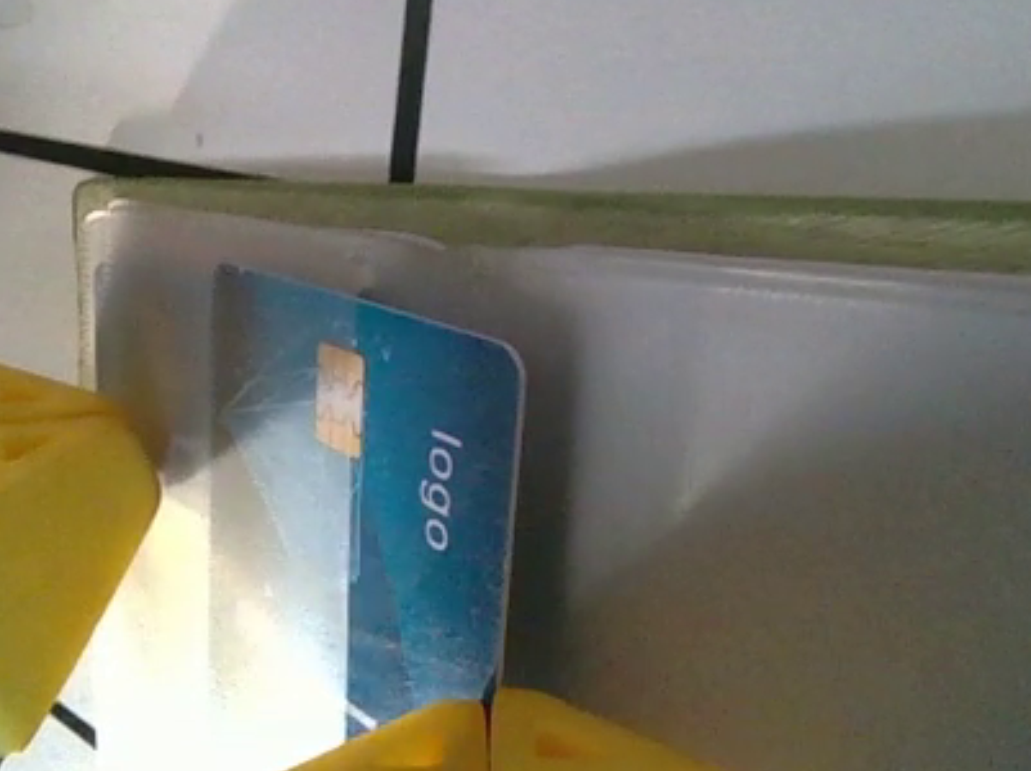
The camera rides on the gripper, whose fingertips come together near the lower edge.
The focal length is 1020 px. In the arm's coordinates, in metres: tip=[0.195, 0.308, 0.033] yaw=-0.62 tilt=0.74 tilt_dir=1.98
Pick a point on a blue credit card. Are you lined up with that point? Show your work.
Blue credit card: pixel (412, 499)
Where the gripper would land, going straight down: (589, 689)
Error right in the image ≈ -0.017 m
Error up in the image ≈ 0.020 m
Image right, in the arm's axes = (cos(yaw), sin(yaw)) = (cos(-0.62), sin(-0.62)) = (0.814, -0.581)
Image up, in the arm's axes = (-sin(yaw), cos(yaw)) = (0.581, 0.814)
Move = error right * image right + error up * image up = -0.017 * (0.814, -0.581) + 0.020 * (0.581, 0.814) = (-0.002, 0.026) m
New position = tip + move = (0.195, 0.308) + (-0.002, 0.026) = (0.193, 0.334) m
Length of the move = sqrt((-0.002)^2 + 0.026^2) = 0.026 m
Lined up (within 0.02 m)? 0.026 >= 0.02, so no
